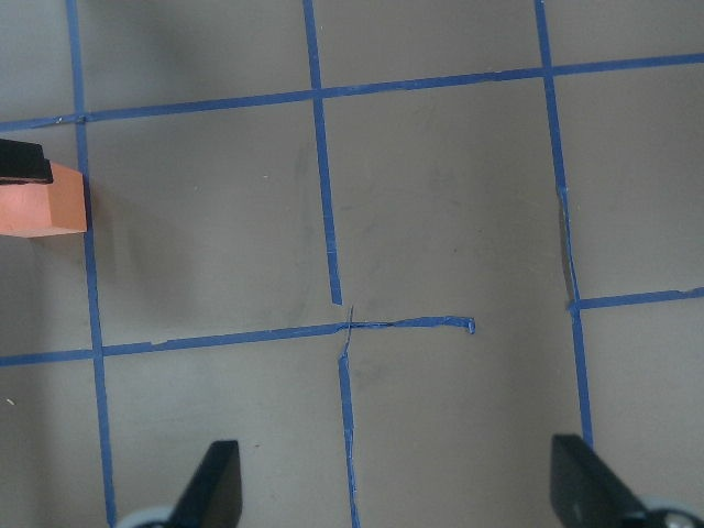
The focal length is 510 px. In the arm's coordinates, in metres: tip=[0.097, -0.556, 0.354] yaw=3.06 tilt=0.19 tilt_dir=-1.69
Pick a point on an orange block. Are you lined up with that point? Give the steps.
Orange block: at (35, 209)
Going straight down, the gripper lands at: (368, 354)
Gap right in the picture ≈ -0.294 m
Gap up in the picture ≈ 0.139 m
Picture right, in the arm's axes = (cos(yaw), sin(yaw)) = (cos(3.06), sin(3.06)) = (-0.997, 0.082)
Picture up, in the arm's axes = (-sin(yaw), cos(yaw)) = (-0.082, -0.997)
Move = gap right · picture right + gap up · picture up = -0.294 · (-0.997, 0.082) + 0.139 · (-0.082, -0.997) = (0.282, -0.163) m
Target = tip + move = (0.097, -0.556) + (0.282, -0.163) = (0.379, -0.719) m
Distance to move = √(0.282² + (-0.163)²) = 0.326 m
Lined up (within 0.02 m)? 0.326 ≥ 0.02, so no
